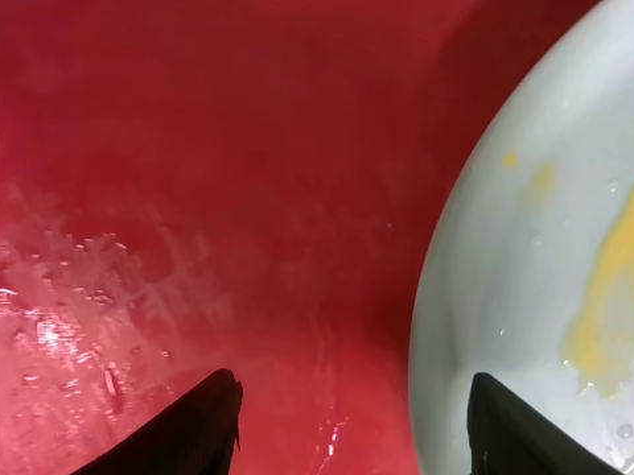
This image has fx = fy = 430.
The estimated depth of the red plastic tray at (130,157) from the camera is 5.0 in.
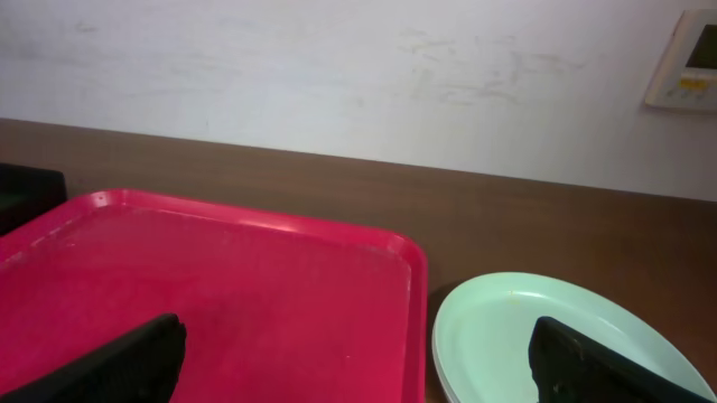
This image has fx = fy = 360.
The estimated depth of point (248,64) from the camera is 22.8 in.
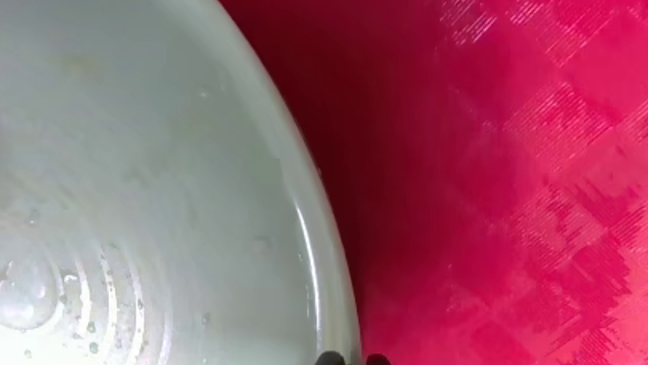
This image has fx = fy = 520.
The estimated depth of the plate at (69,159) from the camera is 4.4 in.
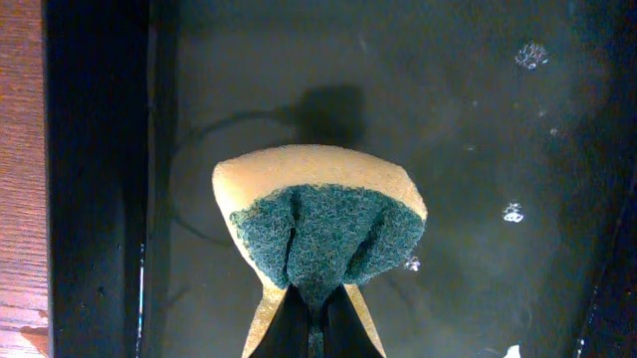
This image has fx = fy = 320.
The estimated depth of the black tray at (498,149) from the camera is 4.6 in.
